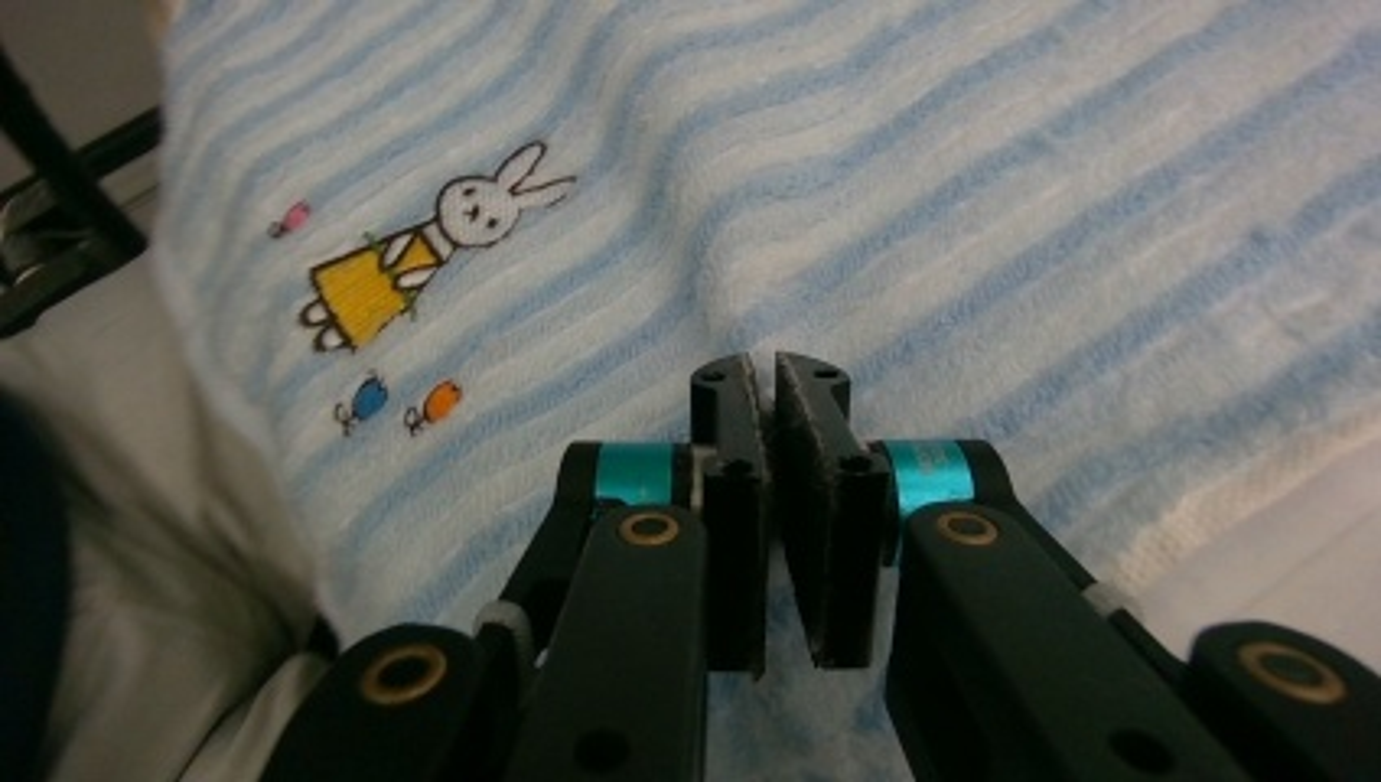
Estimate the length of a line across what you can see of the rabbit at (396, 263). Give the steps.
Real size ≈ 7.0 cm
Edge pixels: (309, 328), (538, 160)
Apparent size = sqrt((538 - 309)^2 + (328 - 160)^2) = 284 px
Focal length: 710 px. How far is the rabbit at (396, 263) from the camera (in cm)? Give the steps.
Distance = focal length * real size / apparent size = 710 * 7.0 / 284 = 17.5 cm
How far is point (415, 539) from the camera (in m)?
0.151
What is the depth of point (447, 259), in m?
0.172
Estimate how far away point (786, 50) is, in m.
0.170
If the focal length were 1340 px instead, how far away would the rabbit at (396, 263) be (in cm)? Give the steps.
Distance = focal length * real size / apparent size = 1340 * 7.0 / 284 = 33.0 cm
